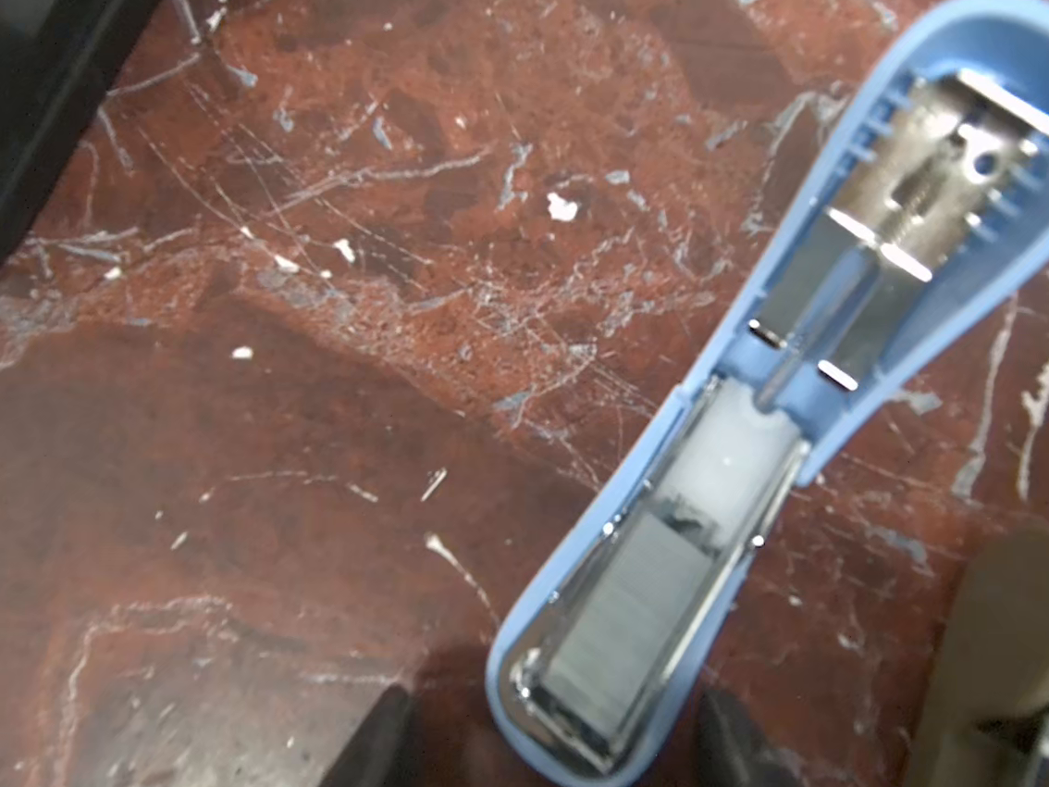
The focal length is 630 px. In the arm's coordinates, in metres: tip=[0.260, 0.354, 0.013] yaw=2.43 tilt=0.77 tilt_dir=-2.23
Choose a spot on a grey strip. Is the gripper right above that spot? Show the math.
Grey strip: at (622, 628)
Going straight down, the gripper lands at: (542, 718)
Error right in the image ≈ 0.012 m
Error up in the image ≈ 0.013 m
Image right, in the arm's axes = (cos(yaw), sin(yaw)) = (cos(2.43), sin(2.43)) = (-0.757, 0.653)
Image up, in the arm's axes = (-sin(yaw), cos(yaw)) = (-0.653, -0.757)
Move = error right · image right + error up · image up = 0.012 · (-0.757, 0.653) + 0.013 · (-0.653, -0.757) = (-0.018, -0.002) m
Target = tip + move = (0.260, 0.354) + (-0.018, -0.002) = (0.242, 0.352) m
Distance to move = √((-0.018)² + (-0.002)²) = 0.018 m
Lined up (within 0.02 m)? 0.018 < 0.02, so yes
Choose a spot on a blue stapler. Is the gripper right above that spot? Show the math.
Blue stapler: at (751, 455)
Going straight down, the gripper lands at: (542, 718)
Error right in the image ≈ 0.032 m
Error up in the image ≈ 0.035 m
Image right, in the arm's axes = (cos(yaw), sin(yaw)) = (cos(2.43), sin(2.43)) = (-0.757, 0.653)
Image up, in the arm's axes = (-sin(yaw), cos(yaw)) = (-0.653, -0.757)
Move = error right · image right + error up · image up = 0.032 · (-0.757, 0.653) + 0.035 · (-0.653, -0.757) = (-0.047, -0.006) m
Target = tip + move = (0.260, 0.354) + (-0.047, -0.006) = (0.213, 0.348) m
Distance to move = √((-0.047)² + (-0.006)²) = 0.047 m
Lined up (within 0.02 m)? 0.047 ≥ 0.02, so no
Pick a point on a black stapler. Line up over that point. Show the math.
Black stapler: at (11, 52)
Going straight down, the gripper lands at: (542, 718)
Error right in the image ≈ -0.104 m
Error up in the image ≈ 0.113 m
Image right, in the arm's axes = (cos(yaw), sin(yaw)) = (cos(2.43), sin(2.43)) = (-0.757, 0.653)
Image up, in the arm's axes = (-sin(yaw), cos(yaw)) = (-0.653, -0.757)
Move = error right · image right + error up · image up = -0.104 · (-0.757, 0.653) + 0.113 · (-0.653, -0.757) = (0.005, -0.153) m
Target = tip + move = (0.260, 0.354) + (0.005, -0.153) = (0.265, 0.201) m
Distance to move = √(0.005² + (-0.153)²) = 0.153 m
Already lined up (within 0.02 m)? 0.153 ≥ 0.02, so no
